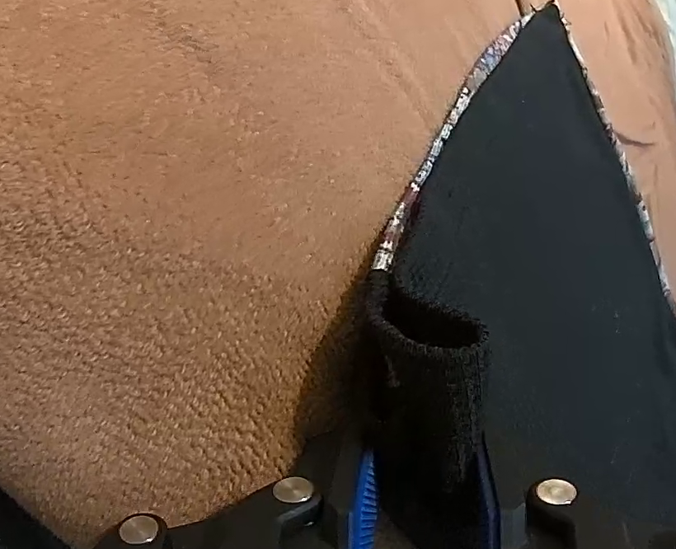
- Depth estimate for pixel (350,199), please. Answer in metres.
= 0.130
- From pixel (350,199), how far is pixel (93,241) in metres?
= 0.070
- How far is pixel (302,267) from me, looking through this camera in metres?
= 0.114
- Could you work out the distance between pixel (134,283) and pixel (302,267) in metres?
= 0.041
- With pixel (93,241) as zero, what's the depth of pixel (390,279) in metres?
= 0.045
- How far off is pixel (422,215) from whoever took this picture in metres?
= 0.145
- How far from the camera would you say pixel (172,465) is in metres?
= 0.083
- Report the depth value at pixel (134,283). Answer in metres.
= 0.085
